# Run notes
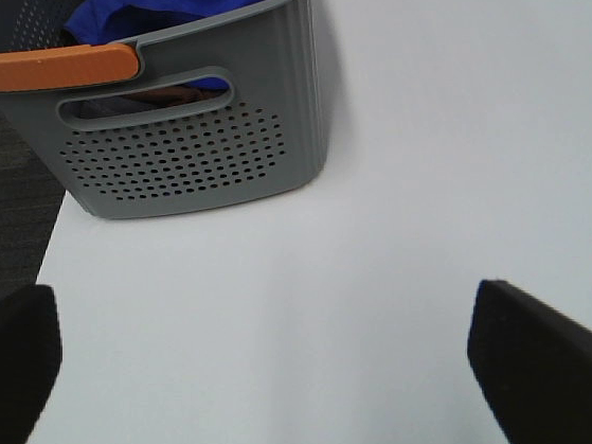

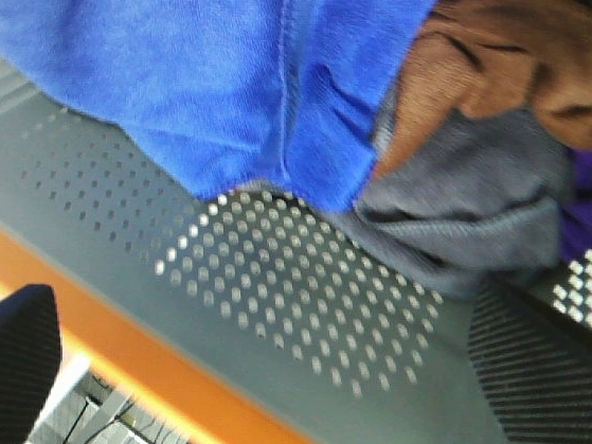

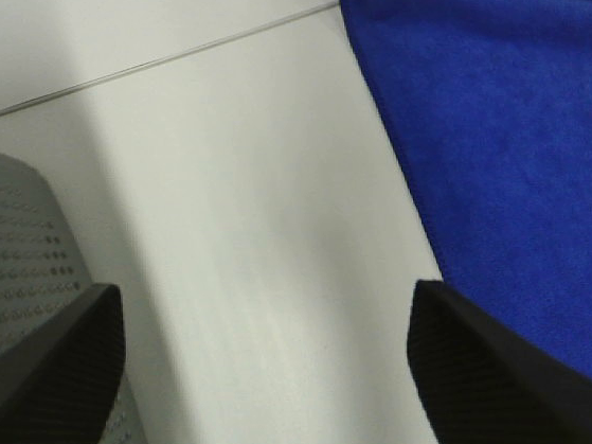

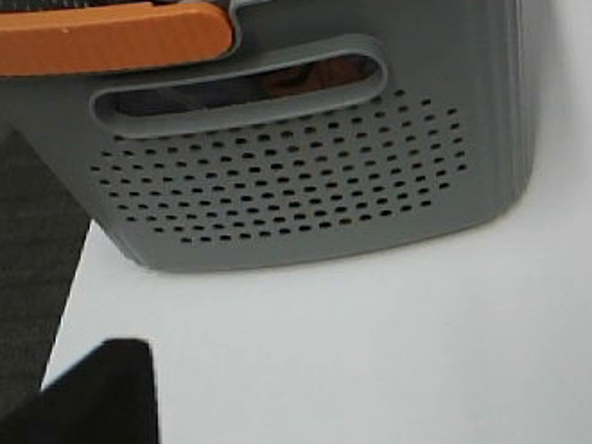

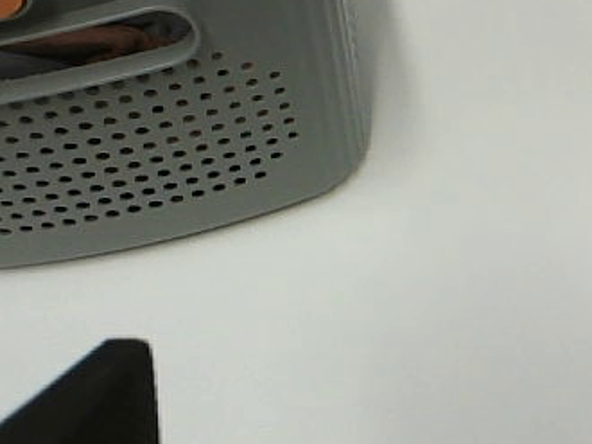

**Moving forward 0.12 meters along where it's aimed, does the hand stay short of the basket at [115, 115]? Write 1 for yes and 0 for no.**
1

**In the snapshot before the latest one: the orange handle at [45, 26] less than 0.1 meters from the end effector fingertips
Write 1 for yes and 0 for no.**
0

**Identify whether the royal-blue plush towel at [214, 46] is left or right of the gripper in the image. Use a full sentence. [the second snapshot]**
To grasp the royal-blue plush towel at [214, 46], the jaws have to slide left.

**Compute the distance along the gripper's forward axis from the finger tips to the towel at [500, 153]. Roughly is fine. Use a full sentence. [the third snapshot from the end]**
Counting only the direction the gripper points, the towel at [500, 153] is ahead of the jaw tips by 0.22 meters.

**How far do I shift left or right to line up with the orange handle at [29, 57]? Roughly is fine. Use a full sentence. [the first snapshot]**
The side-to-side move that centers the gripper on the orange handle at [29, 57] is 0.14 meters left.

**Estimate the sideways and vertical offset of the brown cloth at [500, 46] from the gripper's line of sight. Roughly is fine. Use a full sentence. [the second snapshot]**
You point straight at the brown cloth at [500, 46] after moving 0.10 meters right and 0.05 meters up.

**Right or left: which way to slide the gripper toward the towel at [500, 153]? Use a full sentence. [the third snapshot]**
To grasp the towel at [500, 153], the jaws have to slide right.

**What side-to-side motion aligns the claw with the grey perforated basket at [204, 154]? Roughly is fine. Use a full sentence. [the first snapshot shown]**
Taken left-right from the claw, the grey perforated basket at [204, 154] is located 0.04 meters left.

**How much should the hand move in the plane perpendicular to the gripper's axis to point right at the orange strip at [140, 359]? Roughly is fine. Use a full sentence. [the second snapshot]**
Lining up the fingers on the orange strip at [140, 359] means moving them 0.06 meters left and 0.09 meters down.

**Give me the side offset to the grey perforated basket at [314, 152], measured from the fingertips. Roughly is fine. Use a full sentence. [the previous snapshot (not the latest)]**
To be in line with the grey perforated basket at [314, 152], the fingertips should slide 0.03 meters left.

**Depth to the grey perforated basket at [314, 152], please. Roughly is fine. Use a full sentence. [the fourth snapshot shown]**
In camera coordinates, the grey perforated basket at [314, 152] has a depth of 0.40 meters.

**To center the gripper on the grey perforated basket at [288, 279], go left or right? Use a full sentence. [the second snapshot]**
Relative to the gripper, the grey perforated basket at [288, 279] is on the right.

